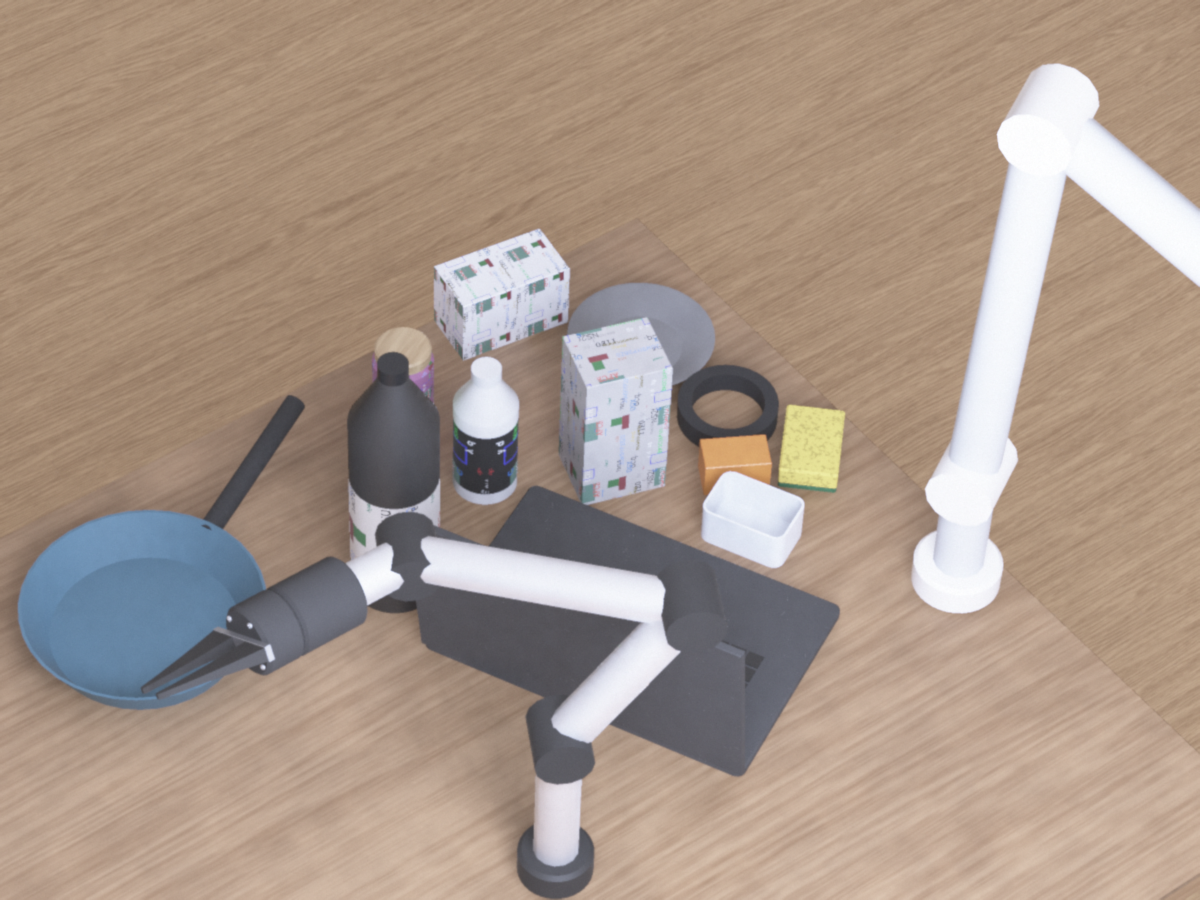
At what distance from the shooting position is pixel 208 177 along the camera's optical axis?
17.426ft

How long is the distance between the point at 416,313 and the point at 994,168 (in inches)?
33.90

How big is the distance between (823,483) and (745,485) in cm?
8.6

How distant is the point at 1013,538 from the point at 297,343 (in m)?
0.99

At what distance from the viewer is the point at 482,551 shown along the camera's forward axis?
11.046 ft

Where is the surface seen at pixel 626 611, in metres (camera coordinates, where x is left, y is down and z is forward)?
(-0.023, 0.140, 3.301)

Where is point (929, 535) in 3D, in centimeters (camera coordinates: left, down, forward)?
(-32.8, 8.5, 379.7)

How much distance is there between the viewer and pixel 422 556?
3.38 m

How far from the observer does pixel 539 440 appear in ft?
12.84

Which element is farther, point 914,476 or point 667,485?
point 914,476

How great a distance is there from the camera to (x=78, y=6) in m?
5.54

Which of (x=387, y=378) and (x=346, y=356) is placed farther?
(x=346, y=356)

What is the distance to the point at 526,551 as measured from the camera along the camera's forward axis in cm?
379.6

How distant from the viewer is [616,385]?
373.7 cm

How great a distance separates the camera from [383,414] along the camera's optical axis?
140.47 inches

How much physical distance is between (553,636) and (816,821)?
30.4 cm

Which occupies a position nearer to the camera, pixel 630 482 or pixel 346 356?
pixel 630 482

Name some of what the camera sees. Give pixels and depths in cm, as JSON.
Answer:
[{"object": "box", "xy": [501, 294], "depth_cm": 394.2}, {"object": "laptop", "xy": [576, 642], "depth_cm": 357.0}]
